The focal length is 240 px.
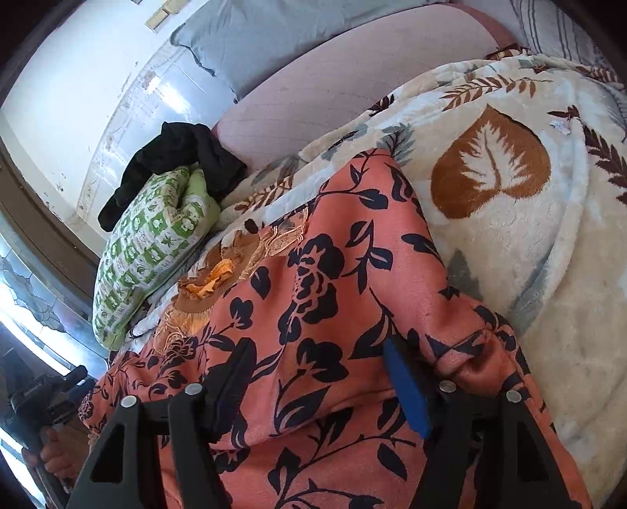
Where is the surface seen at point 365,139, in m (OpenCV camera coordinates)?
(0.064, -0.186, 0.287)

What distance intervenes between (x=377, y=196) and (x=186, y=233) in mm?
343

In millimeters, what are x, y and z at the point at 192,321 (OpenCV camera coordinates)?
(-153, 56, 262)

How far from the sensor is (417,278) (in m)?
0.108

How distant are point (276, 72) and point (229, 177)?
28.9cm

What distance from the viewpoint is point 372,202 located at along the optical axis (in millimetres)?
154

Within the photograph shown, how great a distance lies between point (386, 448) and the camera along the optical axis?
0.267 feet

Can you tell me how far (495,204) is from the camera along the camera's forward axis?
0.411 ft

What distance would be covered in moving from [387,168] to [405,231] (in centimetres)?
6.5

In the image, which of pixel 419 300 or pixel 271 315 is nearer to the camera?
pixel 419 300

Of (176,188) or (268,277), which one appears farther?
(176,188)

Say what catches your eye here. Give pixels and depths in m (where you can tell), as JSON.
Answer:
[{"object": "blanket", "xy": [529, 196]}, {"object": "dress", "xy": [333, 274], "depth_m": 0.144}]

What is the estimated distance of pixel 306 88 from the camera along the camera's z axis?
338 mm

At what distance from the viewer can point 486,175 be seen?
14.1 centimetres

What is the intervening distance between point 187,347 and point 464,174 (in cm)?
30.6

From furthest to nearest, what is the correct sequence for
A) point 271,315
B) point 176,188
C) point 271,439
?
point 176,188, point 271,315, point 271,439

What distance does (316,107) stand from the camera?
1.148 feet

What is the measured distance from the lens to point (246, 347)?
4.02 inches
